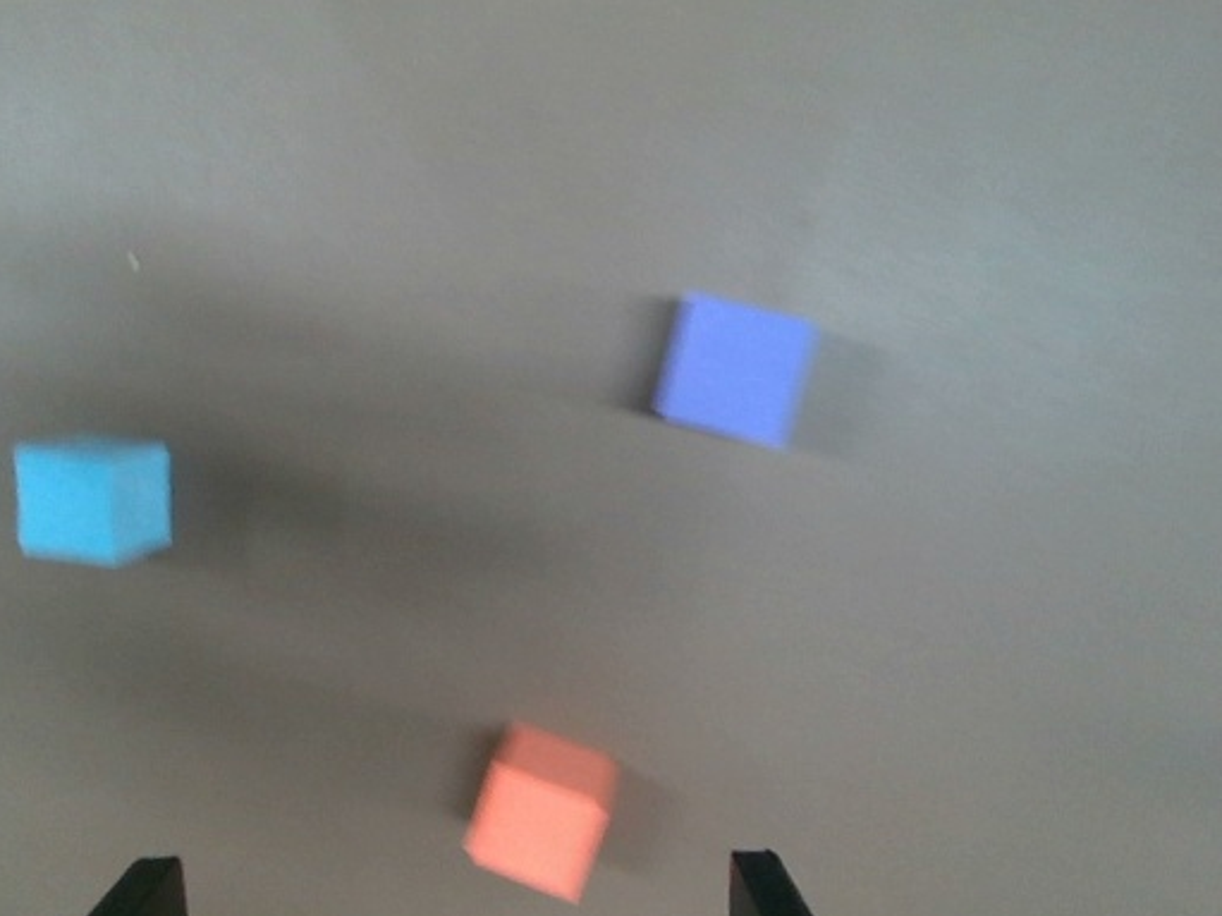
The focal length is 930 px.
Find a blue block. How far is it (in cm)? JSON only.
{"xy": [92, 493], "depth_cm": 51.2}
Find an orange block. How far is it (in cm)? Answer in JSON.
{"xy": [548, 788], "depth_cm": 50.3}
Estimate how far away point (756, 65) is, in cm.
45.3
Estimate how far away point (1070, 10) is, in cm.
42.4
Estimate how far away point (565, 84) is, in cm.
47.2
